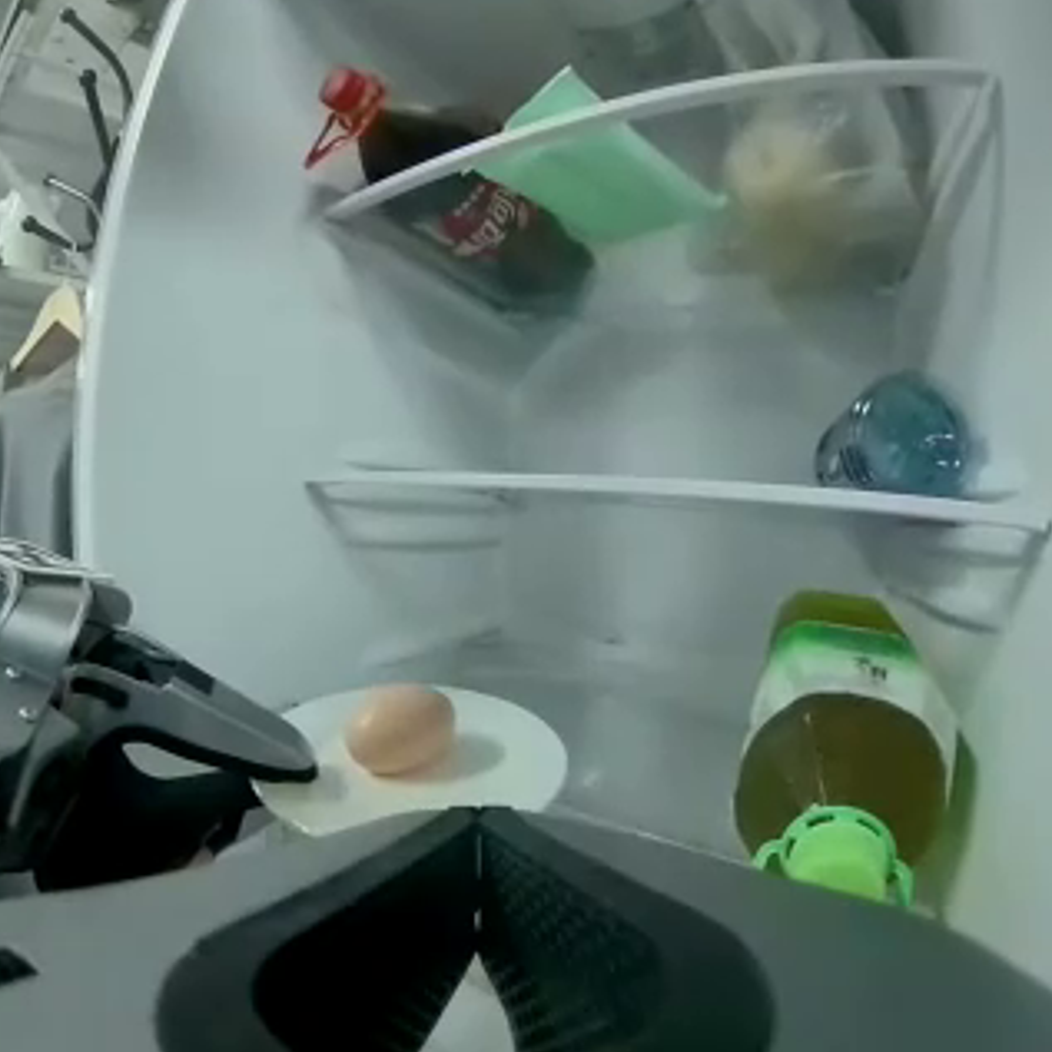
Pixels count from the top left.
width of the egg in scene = 0.049 m
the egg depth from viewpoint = 0.222 m
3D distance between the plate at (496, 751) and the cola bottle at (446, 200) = 0.367 m
